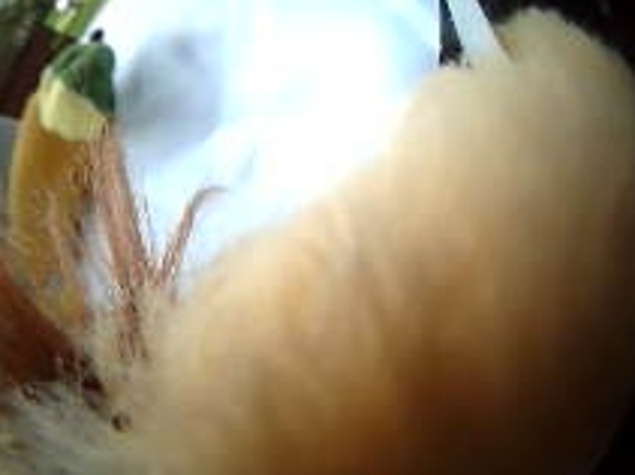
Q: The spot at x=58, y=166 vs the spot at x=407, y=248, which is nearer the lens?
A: the spot at x=407, y=248
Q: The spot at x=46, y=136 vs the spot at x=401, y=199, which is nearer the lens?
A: the spot at x=401, y=199
